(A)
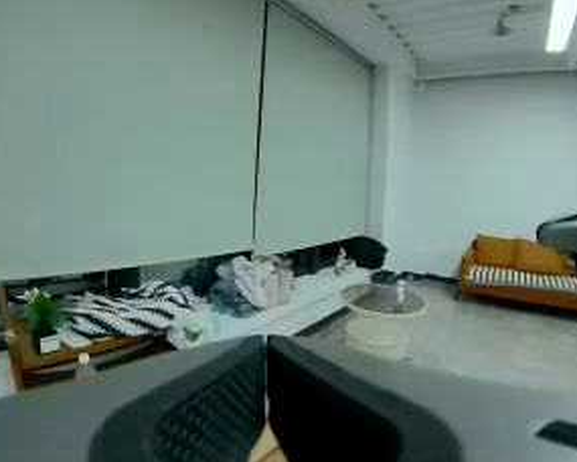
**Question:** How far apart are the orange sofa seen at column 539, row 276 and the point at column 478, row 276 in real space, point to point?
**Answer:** 67 cm

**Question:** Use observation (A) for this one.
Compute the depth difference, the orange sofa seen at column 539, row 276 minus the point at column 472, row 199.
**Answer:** -68 cm

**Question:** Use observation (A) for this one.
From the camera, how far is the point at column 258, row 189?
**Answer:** 206 cm

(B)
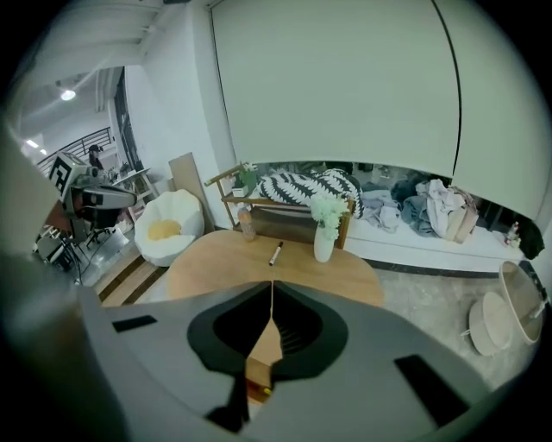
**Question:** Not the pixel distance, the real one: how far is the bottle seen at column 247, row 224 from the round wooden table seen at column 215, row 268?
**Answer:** 26 cm

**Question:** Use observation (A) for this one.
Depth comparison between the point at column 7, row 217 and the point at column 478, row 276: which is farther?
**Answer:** the point at column 478, row 276

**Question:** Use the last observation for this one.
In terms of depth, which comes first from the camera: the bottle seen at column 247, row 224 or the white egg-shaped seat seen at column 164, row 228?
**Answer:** the bottle

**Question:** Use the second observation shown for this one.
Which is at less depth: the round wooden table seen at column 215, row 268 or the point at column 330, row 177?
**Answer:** the point at column 330, row 177

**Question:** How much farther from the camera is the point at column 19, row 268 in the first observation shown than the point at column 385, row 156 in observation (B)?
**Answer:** 43 cm

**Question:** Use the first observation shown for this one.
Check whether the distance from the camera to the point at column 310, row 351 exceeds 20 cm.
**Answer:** no

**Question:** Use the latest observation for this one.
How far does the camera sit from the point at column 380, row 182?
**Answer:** 87 cm

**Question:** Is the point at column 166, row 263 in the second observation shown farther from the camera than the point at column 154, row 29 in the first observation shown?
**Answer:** no

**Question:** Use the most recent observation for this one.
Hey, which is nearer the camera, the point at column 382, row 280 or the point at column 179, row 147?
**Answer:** the point at column 382, row 280

